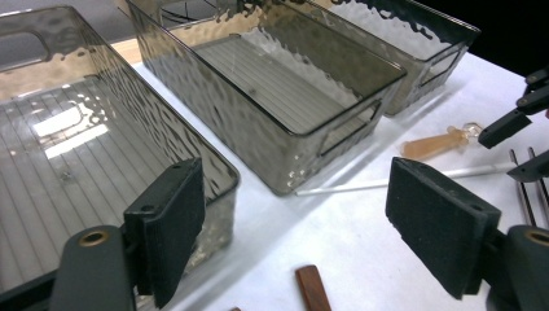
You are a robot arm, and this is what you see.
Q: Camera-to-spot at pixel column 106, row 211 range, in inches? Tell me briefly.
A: 8.3 inches or so.
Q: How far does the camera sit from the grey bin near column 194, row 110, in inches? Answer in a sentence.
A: It's about 11.4 inches away.
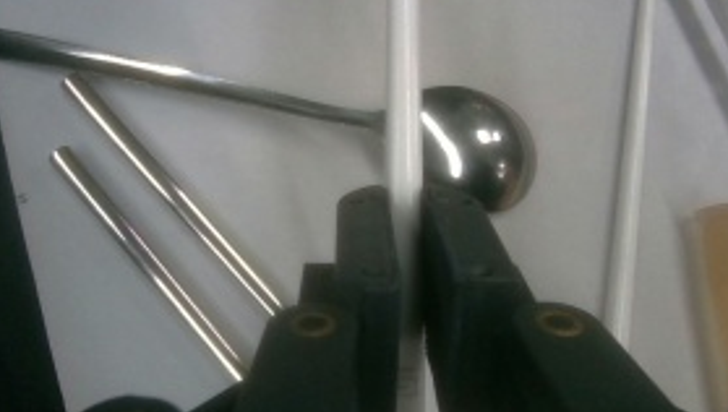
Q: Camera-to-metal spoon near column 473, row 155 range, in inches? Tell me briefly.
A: 6.7 inches or so.
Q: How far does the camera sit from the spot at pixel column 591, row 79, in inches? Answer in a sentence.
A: It's about 7.3 inches away.
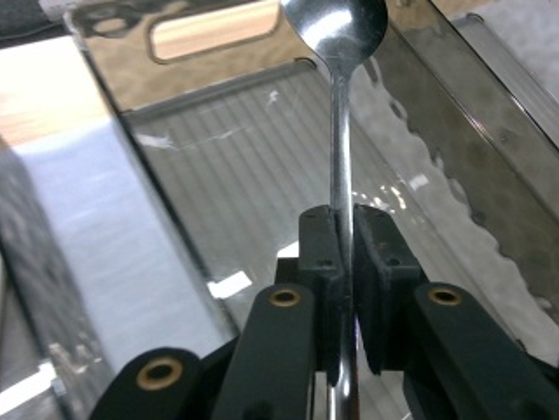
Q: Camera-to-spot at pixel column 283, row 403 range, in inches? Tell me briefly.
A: 1.9 inches or so.
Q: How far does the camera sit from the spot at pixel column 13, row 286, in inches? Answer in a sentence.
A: It's about 4.9 inches away.
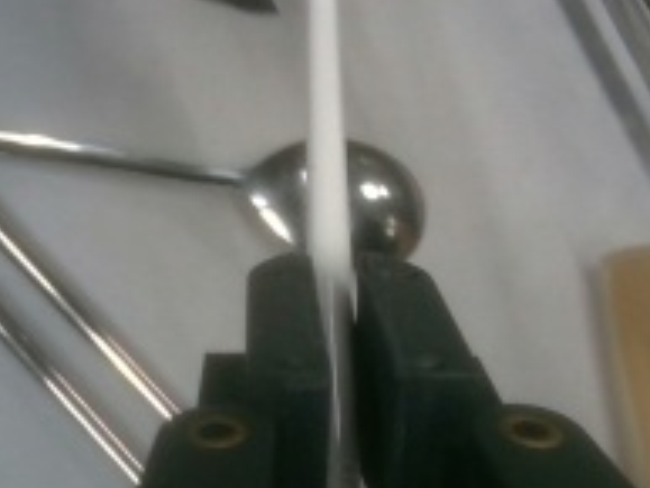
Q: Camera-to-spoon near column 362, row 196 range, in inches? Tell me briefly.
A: 8.3 inches or so.
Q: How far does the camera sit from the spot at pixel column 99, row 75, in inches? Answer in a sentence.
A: It's about 8.5 inches away.
